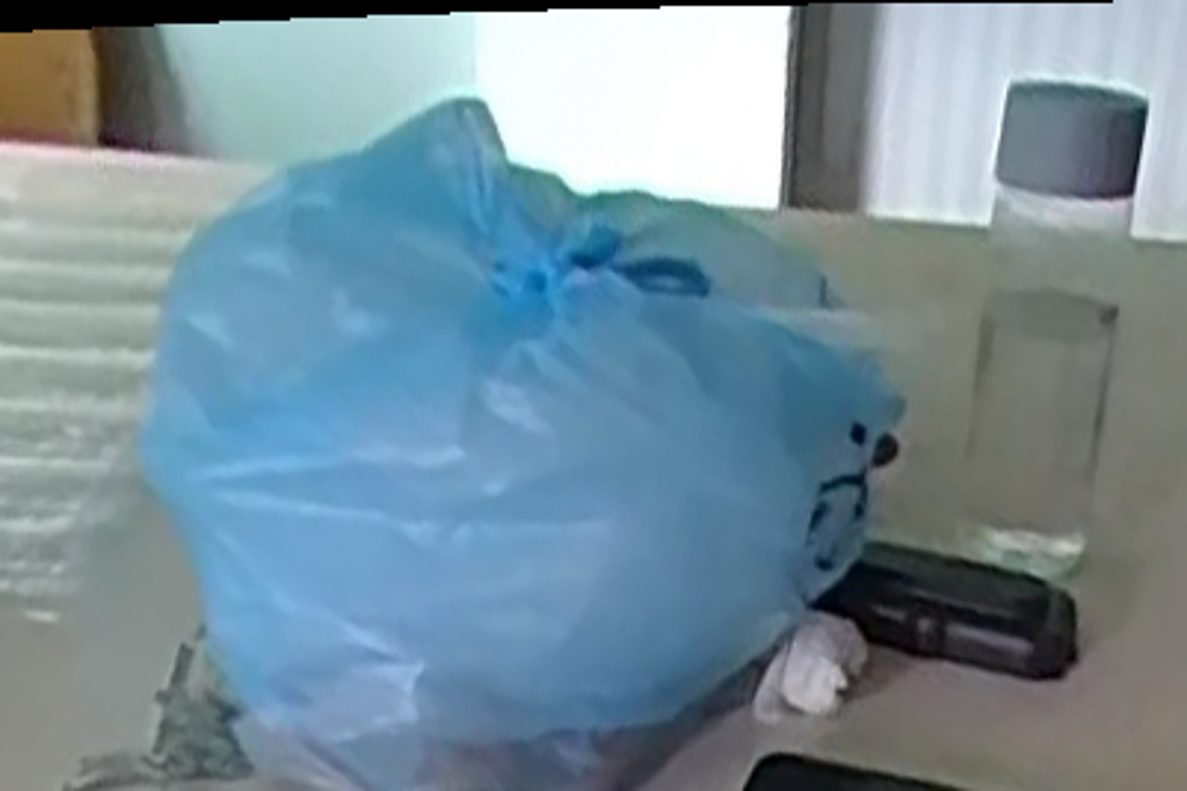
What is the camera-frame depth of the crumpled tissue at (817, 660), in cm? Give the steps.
Opposite edges: (835, 615), (769, 723)
Real size across the view ≈ 4.8 cm
Apparent size = √((835 − 769)² + (723 − 615)²) = 127 px
Focal length ≈ 1890 px
Depth = focal length × real size / apparent size = 1890 × 4.8 / 127 = 71.4 cm
